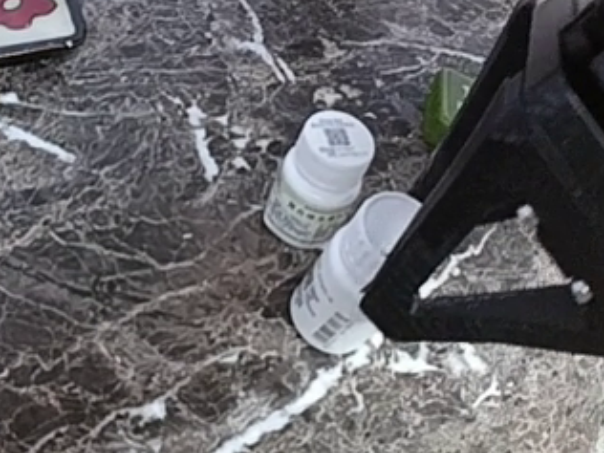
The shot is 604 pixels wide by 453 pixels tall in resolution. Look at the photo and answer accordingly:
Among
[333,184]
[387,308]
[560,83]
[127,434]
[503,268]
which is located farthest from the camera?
[503,268]

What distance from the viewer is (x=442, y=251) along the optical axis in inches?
5.81

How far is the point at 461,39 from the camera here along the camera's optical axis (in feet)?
1.222

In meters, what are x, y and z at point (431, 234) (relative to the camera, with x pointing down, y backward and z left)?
(0.002, -0.146, -0.029)

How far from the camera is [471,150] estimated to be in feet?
0.418

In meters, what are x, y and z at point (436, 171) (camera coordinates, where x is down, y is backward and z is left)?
(-0.016, -0.198, -0.041)

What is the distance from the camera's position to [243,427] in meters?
0.207

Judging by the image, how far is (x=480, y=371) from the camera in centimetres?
25.0

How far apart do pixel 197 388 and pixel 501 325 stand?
0.104 m

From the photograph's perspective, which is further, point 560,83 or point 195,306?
point 195,306

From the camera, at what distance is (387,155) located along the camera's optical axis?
296mm

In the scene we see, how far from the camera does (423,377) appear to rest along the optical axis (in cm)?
24.1

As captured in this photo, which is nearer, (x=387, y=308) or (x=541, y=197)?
(x=541, y=197)

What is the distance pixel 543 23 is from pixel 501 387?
15.6 cm

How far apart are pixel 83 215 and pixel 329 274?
0.092 meters

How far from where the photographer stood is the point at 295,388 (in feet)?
0.724

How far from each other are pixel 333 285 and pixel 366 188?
0.084 metres

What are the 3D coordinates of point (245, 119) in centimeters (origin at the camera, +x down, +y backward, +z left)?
(-4.6, -27.9, 2.4)

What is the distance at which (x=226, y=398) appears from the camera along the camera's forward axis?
8.29 inches

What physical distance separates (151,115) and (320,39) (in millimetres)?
108

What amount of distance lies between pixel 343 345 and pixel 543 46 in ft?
0.423

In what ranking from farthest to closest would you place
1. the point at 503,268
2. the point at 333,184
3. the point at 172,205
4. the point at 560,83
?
1. the point at 503,268
2. the point at 172,205
3. the point at 333,184
4. the point at 560,83

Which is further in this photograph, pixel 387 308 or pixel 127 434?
pixel 127 434
